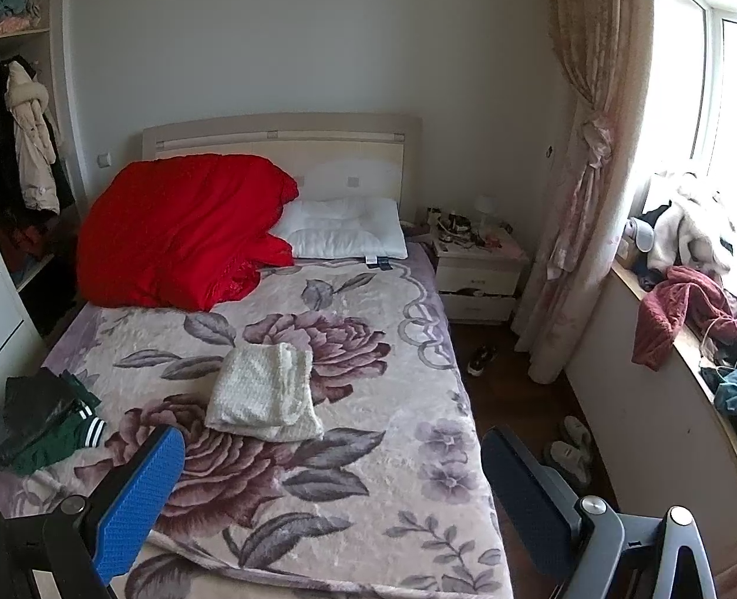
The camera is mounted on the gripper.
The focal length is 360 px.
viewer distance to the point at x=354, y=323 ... 3.8ft.
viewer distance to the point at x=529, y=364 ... 5.6ft.
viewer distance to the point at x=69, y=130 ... 4.4ft.
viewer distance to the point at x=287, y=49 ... 4.5ft.
